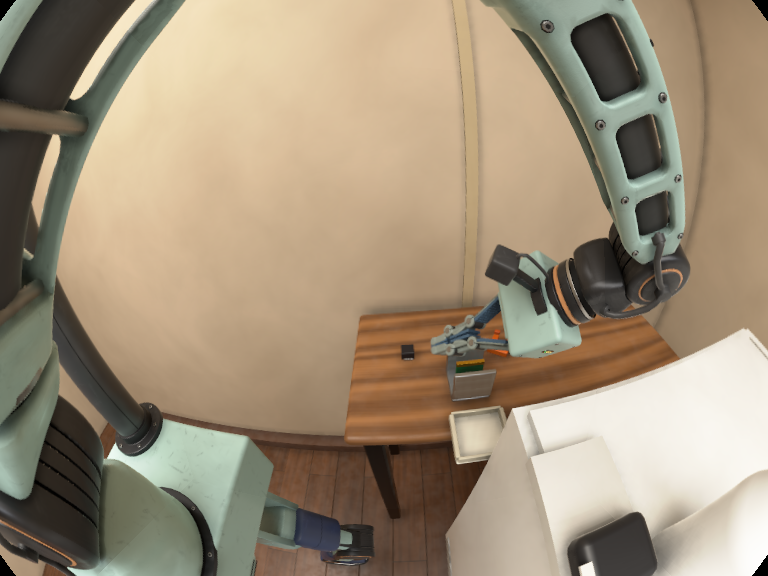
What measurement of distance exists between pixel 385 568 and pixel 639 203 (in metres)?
1.270

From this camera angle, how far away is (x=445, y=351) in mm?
360

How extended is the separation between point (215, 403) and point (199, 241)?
34.68 inches

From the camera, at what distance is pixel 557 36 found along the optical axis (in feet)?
0.207

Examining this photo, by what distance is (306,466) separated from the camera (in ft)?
3.684

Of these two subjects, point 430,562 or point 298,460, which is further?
point 298,460

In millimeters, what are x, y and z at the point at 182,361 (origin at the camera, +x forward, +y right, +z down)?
(993, -889, 324)

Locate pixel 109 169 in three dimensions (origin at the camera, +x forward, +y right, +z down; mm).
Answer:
(557, -915, -395)

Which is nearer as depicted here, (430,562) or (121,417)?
(121,417)

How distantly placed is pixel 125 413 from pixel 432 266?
28.37 inches

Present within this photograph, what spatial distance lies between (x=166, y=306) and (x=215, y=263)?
1.153 feet

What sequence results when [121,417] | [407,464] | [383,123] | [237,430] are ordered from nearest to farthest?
[121,417], [383,123], [407,464], [237,430]

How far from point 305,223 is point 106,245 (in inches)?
34.24

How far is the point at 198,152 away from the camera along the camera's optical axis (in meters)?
0.573

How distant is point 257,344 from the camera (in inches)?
35.80

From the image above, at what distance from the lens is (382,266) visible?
747mm

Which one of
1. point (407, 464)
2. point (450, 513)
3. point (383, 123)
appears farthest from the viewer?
point (407, 464)

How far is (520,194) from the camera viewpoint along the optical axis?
2.073 ft

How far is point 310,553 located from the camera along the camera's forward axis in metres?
0.748

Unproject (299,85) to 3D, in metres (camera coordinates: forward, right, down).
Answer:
(0.506, -0.192, -0.461)

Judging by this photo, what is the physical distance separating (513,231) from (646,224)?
1.950 feet

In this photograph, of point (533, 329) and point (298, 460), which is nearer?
point (533, 329)

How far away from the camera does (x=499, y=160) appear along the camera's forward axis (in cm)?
59.1
